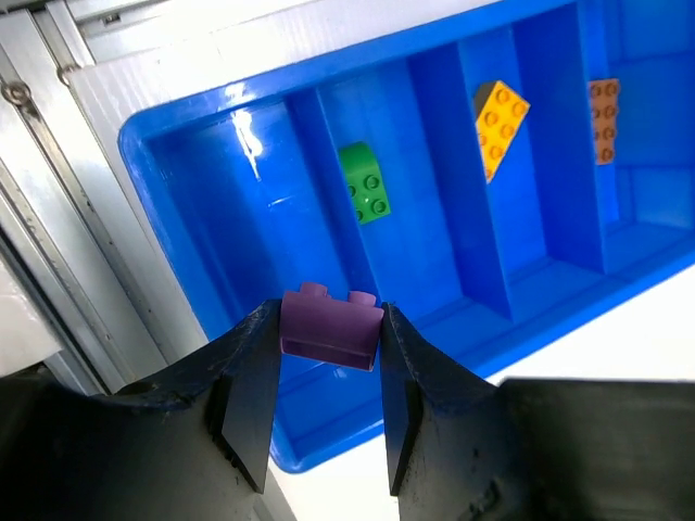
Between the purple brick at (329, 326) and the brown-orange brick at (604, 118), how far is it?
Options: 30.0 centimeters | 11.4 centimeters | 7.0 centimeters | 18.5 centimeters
30.0 centimeters

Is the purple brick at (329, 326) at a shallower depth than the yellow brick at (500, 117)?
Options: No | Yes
Yes

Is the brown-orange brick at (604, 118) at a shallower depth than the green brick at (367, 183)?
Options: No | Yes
No

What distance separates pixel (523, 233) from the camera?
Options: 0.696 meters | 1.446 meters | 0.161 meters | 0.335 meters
0.335 meters

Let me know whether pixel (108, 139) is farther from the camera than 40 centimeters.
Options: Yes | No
No

